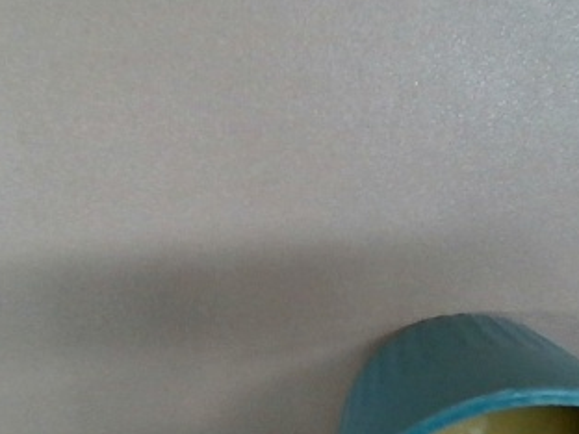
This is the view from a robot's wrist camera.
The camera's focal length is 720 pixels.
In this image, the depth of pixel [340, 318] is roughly 20.7 cm.
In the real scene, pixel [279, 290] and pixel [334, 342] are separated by 2.2 cm, point to point.
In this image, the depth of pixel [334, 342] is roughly 20.7 cm.
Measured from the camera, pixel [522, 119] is 19.6 cm away.
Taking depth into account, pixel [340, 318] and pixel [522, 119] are 7.6 cm apart.
